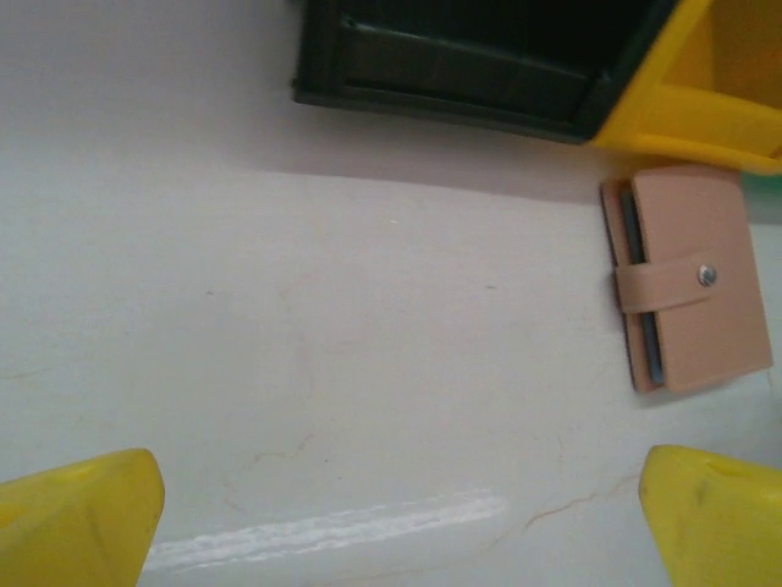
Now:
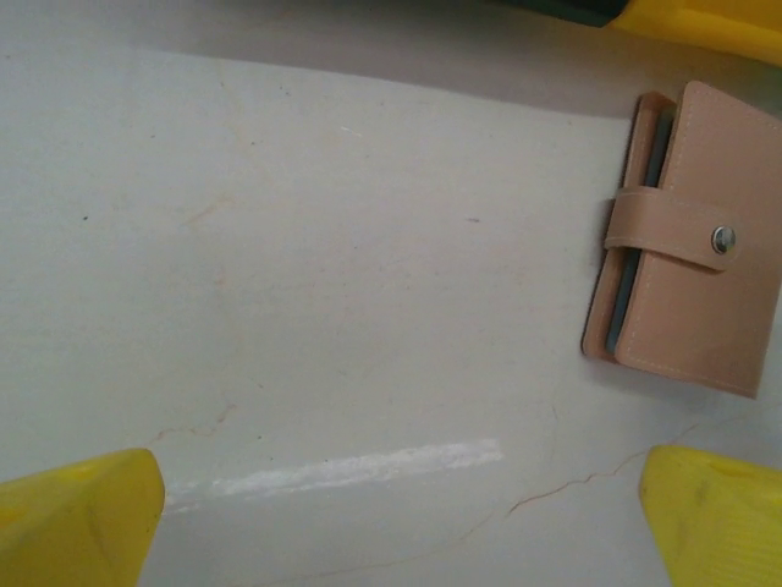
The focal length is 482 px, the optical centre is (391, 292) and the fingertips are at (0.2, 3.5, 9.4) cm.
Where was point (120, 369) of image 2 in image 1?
[229, 406]
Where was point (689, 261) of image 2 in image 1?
[689, 301]
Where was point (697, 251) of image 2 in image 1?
[691, 292]
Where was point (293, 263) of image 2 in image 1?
[357, 324]
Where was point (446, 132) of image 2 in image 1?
[467, 221]
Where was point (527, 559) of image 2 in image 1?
[540, 569]
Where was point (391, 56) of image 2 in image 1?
[426, 168]
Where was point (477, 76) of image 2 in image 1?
[488, 180]
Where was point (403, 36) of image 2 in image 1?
[434, 153]
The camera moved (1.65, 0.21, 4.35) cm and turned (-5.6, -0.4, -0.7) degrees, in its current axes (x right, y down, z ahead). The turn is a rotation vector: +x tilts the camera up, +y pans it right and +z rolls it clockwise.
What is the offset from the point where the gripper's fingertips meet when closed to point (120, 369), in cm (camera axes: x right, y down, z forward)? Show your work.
Match in image 1: (229, 406)
Lens distortion: small
Without the rotation = (229, 406) rotated by (5.6, 0.4, 0.7) degrees = (235, 355)
Disparity in x = 235 − 120 = 115 px
Pixels from centre = 235 − 391 = -156 px
Depth = (focal length × move right − pixels from centre × move ahead) / disparity = (482 × 1.65 − (-156) × 4.35) / 115 = (795.3 − (-678.6)) / 115 = 1473.9 / 115 = 12.8 cm
Right of the camera = (x − centre x) × depth / focal length = (120 − 391) × 12.8 / 482 = -7.2 cm
Down from the camera = (y − centre y) × depth / focal length = (369 − 292) × 12.8 / 482 = 2.0 cm
Offset = (right, down, depth) − fingertips = (-7.2, 2.0, 12.8) − (0.2, 3.5, 9.4) = (-7.4, -1.5, 3.4) cm
Between the fingers? no
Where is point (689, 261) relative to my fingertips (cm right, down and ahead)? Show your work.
Match in image 1: (689, 301)
Lens distortion: small
Without the rotation = (689, 301) rotated by (5.6, 0.4, 0.7) degrees = (695, 257)
Disparity in x = 695 − 689 = 6 px, too small to triangulate
Estimated depth ≈ 16.9 cm
Right of the camera ≈ 10.6 cm
Down from the camera ≈ -1.1 cm
Offset = (right, down, depth) − fingertips = (10.6, -1.1, 16.9) − (0.2, 3.5, 9.4) = (10.4, -4.6, 7.5) cm
Between the fingers? no
